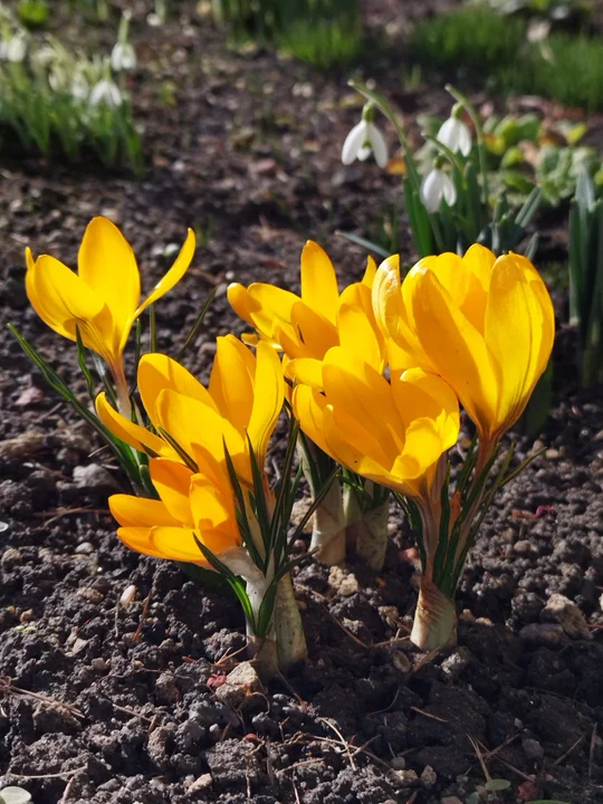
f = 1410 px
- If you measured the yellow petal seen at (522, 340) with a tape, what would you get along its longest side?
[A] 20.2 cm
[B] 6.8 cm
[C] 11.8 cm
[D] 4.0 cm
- D
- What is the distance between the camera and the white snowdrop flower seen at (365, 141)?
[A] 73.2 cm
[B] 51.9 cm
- B
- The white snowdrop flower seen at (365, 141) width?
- 1.5 cm
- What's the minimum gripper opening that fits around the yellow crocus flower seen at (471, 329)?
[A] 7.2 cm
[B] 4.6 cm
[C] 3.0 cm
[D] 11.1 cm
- B
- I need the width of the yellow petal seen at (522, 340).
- 1.6 cm
